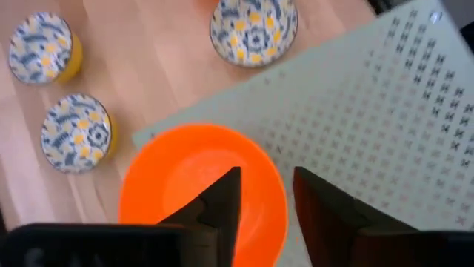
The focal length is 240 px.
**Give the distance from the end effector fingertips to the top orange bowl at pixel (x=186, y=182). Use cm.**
Around 10.6 centimeters.

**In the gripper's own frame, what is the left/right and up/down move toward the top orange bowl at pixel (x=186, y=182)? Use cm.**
Left 5.4 centimeters, down 4.8 centimeters.

